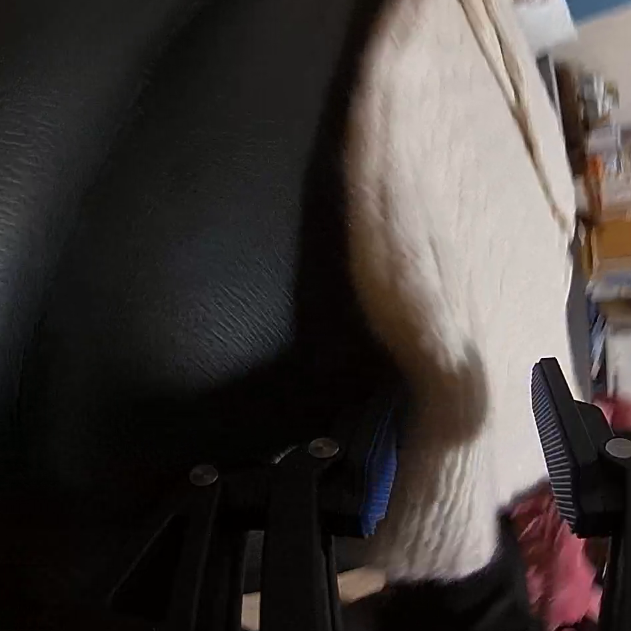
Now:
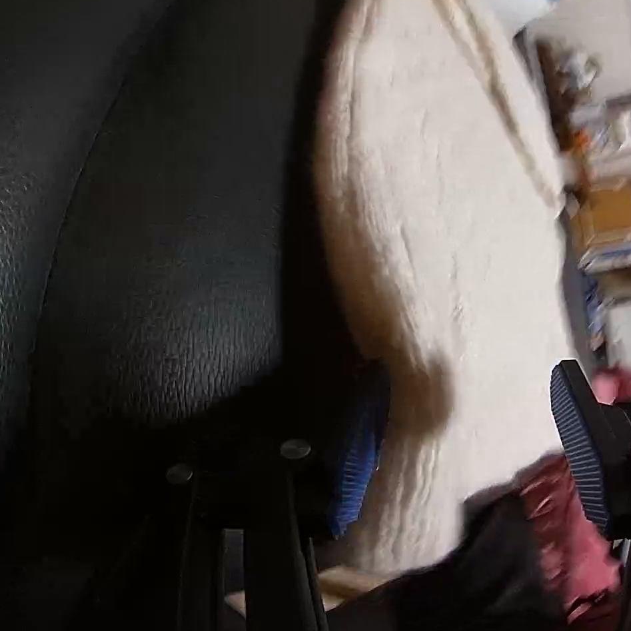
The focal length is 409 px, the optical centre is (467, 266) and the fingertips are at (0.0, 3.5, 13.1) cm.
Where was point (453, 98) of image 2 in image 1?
[480, 111]
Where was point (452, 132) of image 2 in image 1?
[477, 145]
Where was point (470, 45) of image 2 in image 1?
[498, 62]
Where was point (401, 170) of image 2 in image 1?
[429, 178]
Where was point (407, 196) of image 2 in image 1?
[434, 204]
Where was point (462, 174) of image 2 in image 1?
[485, 188]
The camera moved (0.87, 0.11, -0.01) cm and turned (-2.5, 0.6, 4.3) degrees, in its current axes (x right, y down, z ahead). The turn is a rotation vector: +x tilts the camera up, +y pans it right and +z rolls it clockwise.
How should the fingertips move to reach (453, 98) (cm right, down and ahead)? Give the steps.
Same point in image 1: (480, 111)
Lens distortion: too large to triangulate
Estimated depth ~ 24.4 cm
Right of the camera ~ -0.9 cm
Down from the camera ~ -10.6 cm
From the fingertips = (right, down, depth) - fingertips = (-0.9, -10.6, 24.4) - (0.0, 3.5, 13.1) = (-0.9, -14.1, 11.3) cm
Between the fingers? no
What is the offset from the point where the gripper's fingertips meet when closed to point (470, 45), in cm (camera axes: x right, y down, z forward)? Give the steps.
Same point in image 1: (498, 62)
Lens distortion: too large to triangulate
Estimated depth ~ 29.3 cm
Right of the camera ~ 0.2 cm
Down from the camera ~ -17.6 cm
From the fingertips = (right, down, depth) - fingertips = (0.2, -17.6, 29.3) - (0.0, 3.5, 13.1) = (0.2, -21.1, 16.2) cm
Between the fingers? no
